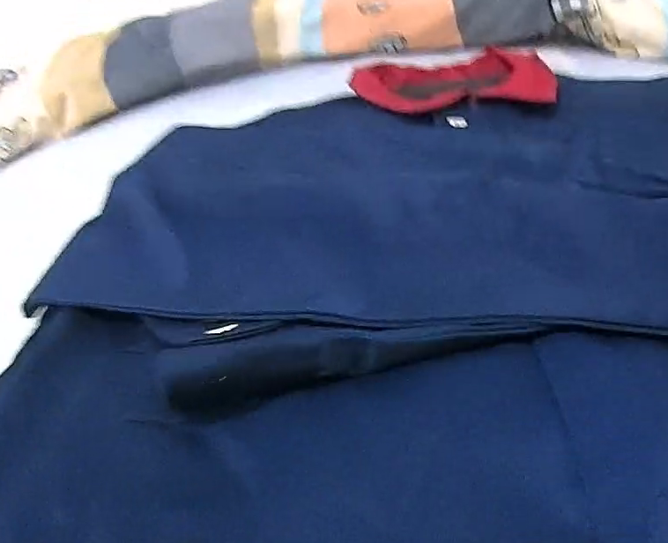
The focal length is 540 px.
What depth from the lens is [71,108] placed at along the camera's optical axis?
2.452 ft

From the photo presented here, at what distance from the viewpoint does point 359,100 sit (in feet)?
1.586

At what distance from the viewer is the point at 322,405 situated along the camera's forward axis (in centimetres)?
18.7

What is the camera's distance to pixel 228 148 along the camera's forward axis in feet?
1.370

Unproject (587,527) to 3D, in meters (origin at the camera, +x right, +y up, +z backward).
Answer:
(0.071, -0.070, -0.128)

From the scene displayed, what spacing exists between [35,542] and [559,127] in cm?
40.0

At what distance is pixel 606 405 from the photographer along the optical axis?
156mm

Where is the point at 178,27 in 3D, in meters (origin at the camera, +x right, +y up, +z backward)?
(-0.227, 0.362, -0.709)

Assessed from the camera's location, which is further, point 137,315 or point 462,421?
point 137,315

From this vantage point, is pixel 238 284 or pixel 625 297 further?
pixel 238 284

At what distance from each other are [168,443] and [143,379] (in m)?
0.044

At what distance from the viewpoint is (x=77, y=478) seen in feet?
0.584

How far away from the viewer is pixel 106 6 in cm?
81.9

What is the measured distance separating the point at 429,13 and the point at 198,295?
570 millimetres

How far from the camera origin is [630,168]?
283mm

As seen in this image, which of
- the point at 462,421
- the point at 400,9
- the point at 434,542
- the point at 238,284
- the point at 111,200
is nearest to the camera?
the point at 434,542

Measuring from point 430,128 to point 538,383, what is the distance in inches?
10.48
